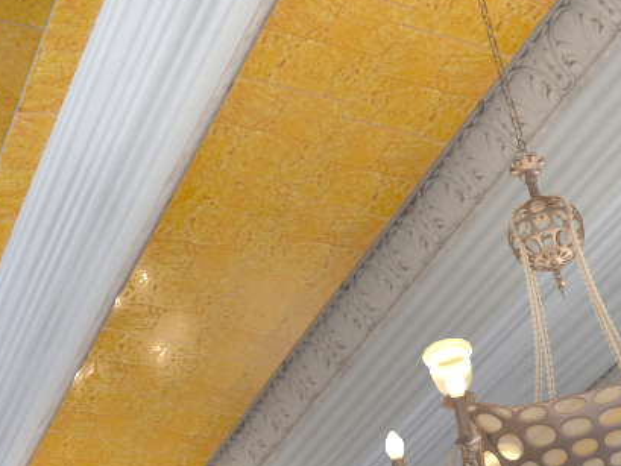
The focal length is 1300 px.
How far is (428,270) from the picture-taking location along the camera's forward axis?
17.2 feet

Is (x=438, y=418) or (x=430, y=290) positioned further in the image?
(x=438, y=418)

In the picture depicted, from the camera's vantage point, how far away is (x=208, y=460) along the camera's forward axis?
660cm

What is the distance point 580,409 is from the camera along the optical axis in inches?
114

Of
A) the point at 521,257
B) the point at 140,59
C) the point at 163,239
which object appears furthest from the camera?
the point at 163,239

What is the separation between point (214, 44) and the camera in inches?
152

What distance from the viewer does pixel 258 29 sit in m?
4.43

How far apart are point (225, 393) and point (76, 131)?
244 centimetres

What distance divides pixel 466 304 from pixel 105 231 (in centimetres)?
154

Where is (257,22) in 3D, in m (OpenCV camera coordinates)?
(-0.18, -0.66, 4.31)

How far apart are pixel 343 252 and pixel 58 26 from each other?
2.40 meters

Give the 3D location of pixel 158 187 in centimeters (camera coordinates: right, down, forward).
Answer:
(-53, -15, 458)

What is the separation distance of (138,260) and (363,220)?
3.00ft

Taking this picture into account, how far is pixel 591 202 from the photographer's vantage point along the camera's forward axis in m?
4.67

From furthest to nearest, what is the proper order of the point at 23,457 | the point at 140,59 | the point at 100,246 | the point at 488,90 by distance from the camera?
the point at 23,457
the point at 488,90
the point at 100,246
the point at 140,59

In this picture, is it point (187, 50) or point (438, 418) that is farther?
point (438, 418)

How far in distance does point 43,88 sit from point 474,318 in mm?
2320

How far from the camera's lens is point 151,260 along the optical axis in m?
5.31

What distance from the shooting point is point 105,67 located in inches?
150

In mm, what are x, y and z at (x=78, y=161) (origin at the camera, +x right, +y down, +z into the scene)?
(-722, -218, 4083)

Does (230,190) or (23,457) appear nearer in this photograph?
(230,190)

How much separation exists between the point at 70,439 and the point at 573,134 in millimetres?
2949

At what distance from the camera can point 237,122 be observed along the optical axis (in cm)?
479
